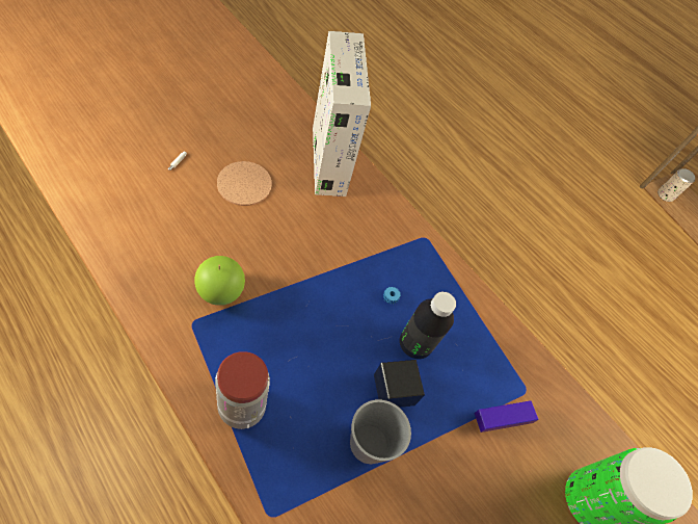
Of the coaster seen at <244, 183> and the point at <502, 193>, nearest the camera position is the coaster seen at <244, 183>.
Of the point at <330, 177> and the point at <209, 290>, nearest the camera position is the point at <209, 290>.
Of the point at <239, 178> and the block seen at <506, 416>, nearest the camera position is the block seen at <506, 416>.
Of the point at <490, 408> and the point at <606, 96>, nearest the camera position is the point at <490, 408>.
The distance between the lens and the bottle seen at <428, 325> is 775 millimetres.
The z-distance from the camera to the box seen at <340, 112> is 822 millimetres.
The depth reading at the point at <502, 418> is 813 millimetres.
